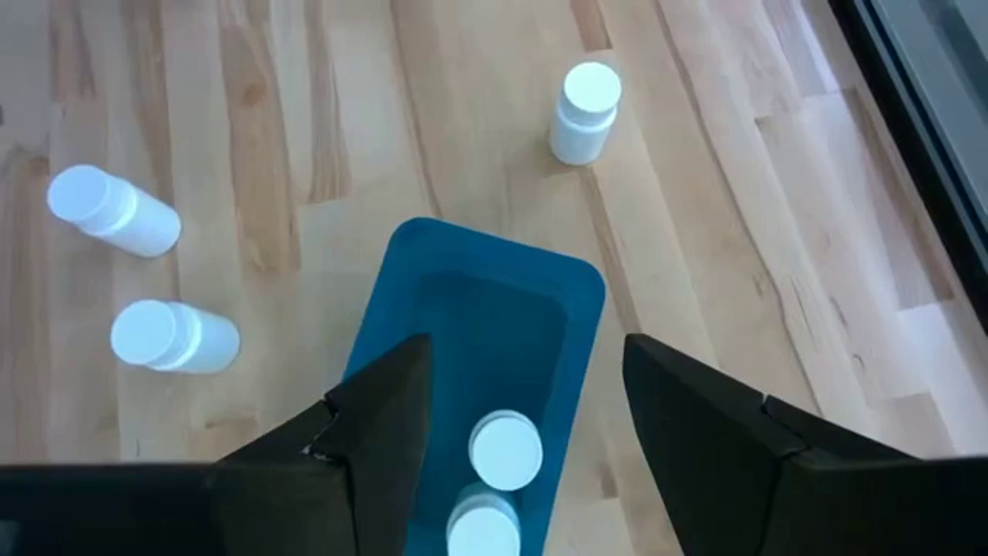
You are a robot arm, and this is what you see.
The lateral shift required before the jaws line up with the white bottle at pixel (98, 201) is 24.4cm left.
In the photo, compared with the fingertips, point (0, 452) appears lower.
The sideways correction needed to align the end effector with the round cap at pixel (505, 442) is 0.4cm left.
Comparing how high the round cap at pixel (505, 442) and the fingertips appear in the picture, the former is lower.
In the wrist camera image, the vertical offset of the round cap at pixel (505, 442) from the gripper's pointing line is 10.9cm down.
